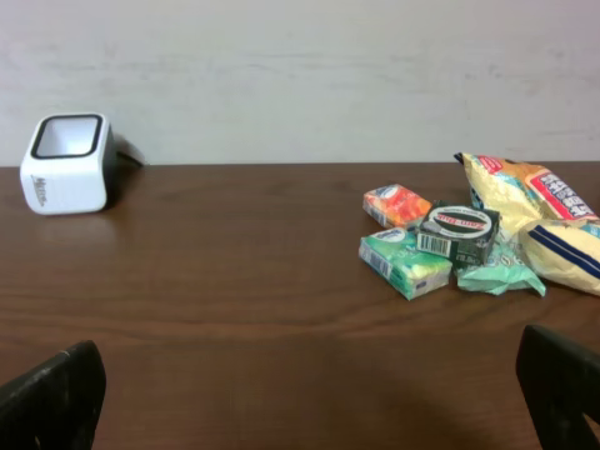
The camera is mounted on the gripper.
How much distance separates the camera from pixel (185, 328)? I need it in inches. Just the number.
13.0
How much distance separates the camera from pixel (68, 170)? I need it in inches. Just the number.
17.2
How much distance separates the camera from pixel (269, 316)? I need it in inches. Just the number.
13.5
How much distance separates the camera from pixel (276, 205)? I need it in inches. Just the number.
19.9
How much distance separates the camera from pixel (451, 251)? I need it in inches. Just the number.
14.3
How much distance separates the camera from pixel (215, 30)? I need it in inches. Just the number.
19.6
Camera distance of pixel (471, 419)? I need it in inches. Just the number.
10.4
